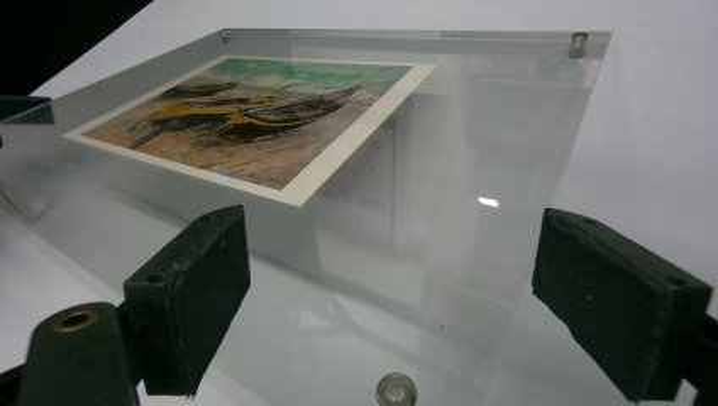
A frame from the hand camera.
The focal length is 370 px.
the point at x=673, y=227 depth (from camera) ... 14.0 cm.
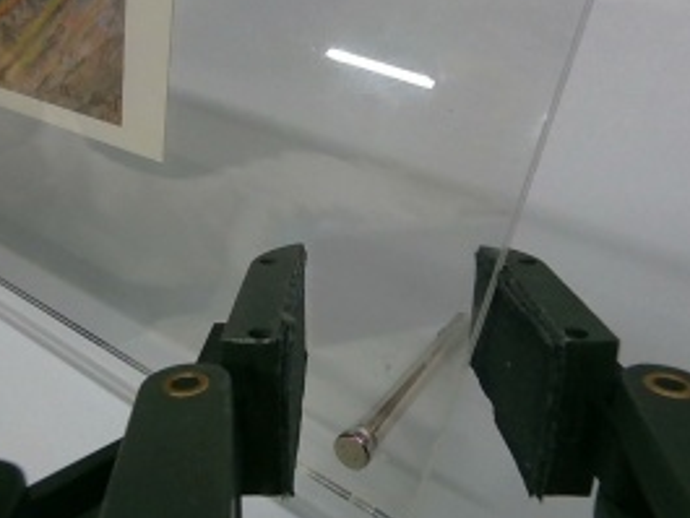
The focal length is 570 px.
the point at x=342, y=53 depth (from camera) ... 24.1 cm.
